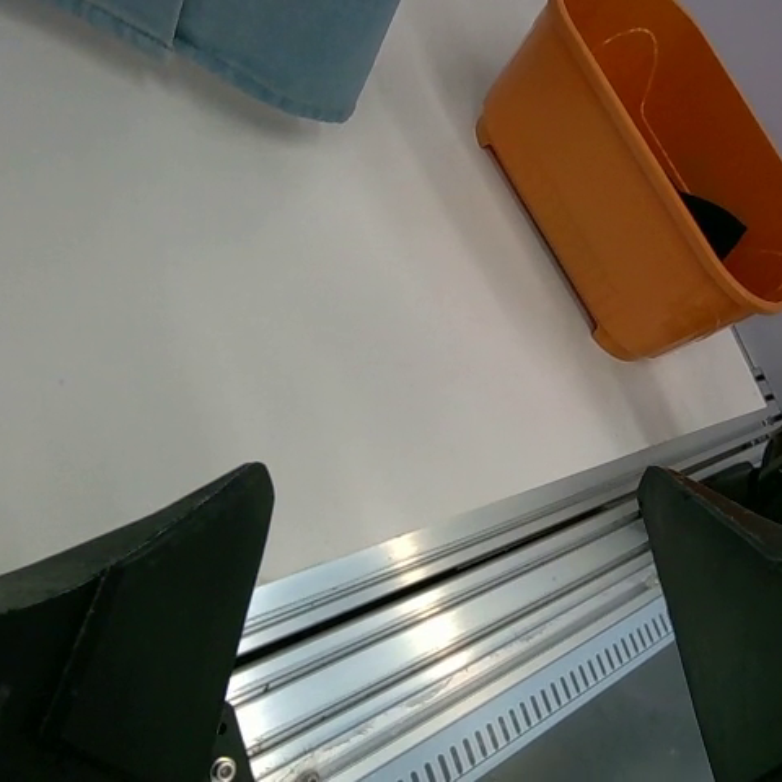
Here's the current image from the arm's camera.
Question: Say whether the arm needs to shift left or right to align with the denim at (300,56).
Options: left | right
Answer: left

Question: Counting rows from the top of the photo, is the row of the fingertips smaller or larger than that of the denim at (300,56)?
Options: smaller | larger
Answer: larger

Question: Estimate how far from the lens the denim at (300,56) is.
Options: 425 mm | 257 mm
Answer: 425 mm

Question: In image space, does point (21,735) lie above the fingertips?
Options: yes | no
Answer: no

